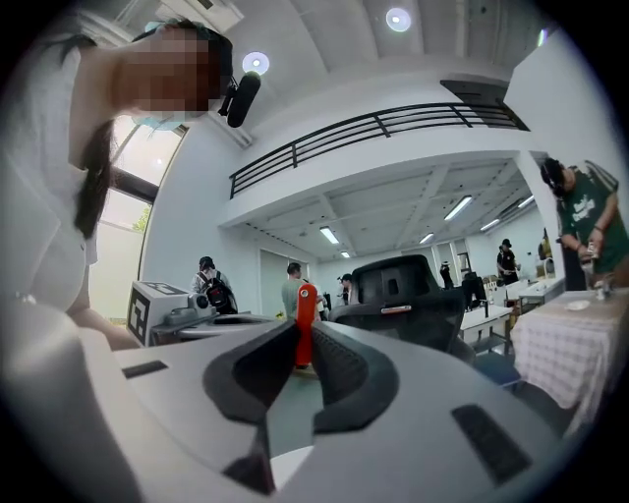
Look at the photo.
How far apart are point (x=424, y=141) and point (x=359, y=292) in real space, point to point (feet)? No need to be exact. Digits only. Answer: 7
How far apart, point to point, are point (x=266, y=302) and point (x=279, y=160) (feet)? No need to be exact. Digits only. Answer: 10
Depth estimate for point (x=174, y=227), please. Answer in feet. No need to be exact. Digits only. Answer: 6
